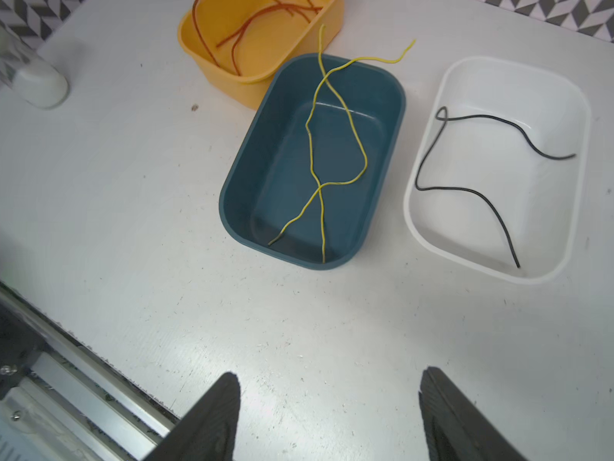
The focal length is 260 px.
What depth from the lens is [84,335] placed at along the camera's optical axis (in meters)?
0.329

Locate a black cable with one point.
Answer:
(464, 190)

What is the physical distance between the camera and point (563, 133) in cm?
30.6

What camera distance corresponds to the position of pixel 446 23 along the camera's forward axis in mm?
420

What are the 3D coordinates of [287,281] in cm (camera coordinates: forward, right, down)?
(32.9, -2.3, 6.2)

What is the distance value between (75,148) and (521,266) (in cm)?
66.3

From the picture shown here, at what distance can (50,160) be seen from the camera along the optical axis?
43.6cm

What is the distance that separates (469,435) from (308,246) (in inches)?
10.77

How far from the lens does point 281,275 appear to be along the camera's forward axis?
33.1cm

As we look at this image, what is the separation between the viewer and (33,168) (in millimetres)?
436

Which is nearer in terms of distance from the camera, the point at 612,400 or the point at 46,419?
the point at 612,400

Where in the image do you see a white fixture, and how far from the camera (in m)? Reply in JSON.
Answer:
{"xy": [41, 85], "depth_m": 0.426}

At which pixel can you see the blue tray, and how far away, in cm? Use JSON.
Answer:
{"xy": [242, 187], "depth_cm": 32.4}

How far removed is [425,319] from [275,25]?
0.501 meters

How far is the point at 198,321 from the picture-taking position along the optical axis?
1.049 feet

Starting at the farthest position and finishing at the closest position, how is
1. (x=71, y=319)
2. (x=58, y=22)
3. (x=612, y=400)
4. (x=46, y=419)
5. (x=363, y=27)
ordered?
1. (x=58, y=22)
2. (x=363, y=27)
3. (x=71, y=319)
4. (x=46, y=419)
5. (x=612, y=400)

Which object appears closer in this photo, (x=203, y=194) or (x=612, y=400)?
(x=612, y=400)

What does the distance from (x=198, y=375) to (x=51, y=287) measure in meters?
0.241

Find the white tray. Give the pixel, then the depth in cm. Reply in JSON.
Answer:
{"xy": [565, 191], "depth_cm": 27.5}

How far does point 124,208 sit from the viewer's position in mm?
389

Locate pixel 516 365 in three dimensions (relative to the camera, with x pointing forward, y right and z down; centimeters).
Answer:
(25.4, 22.0, 13.3)
